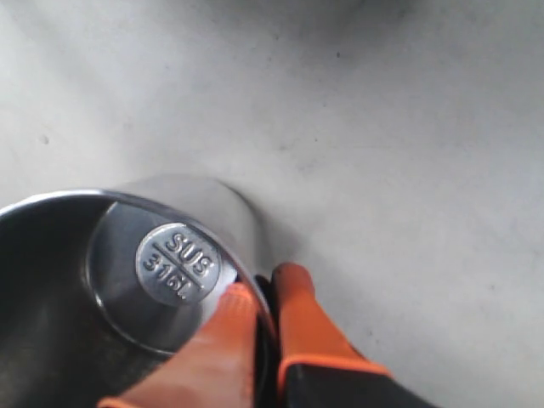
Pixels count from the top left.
In the actual world, the point at (506,231) is how far from the mug at (162,256) in centimetres? Use a full sentence. -> The actual distance between the point at (506,231) and the mug at (162,256) is close to 11.9 centimeters.
Find the distance between the point at (388,380) and the point at (370,35). [centimetres] Use a full sentence. -> The 3D distance between the point at (388,380) and the point at (370,35) comes to 12.0 centimeters.
How far does the camera sit from the point at (134,342) in centimetres? Use a full sentence. -> Along the camera's viewing axis, the point at (134,342) is 14.9 centimeters out.
The mug at (162,256) is less than 40 centimeters from camera, true? -> Yep
Guess how far the point at (388,380) is from the lens. [centimetres] Use a full sentence. -> The distance from the camera to the point at (388,380) is 6.7 centimeters.
Quick sanity check: the point at (49,297) more than 20 centimeters out from the camera? -> Nope
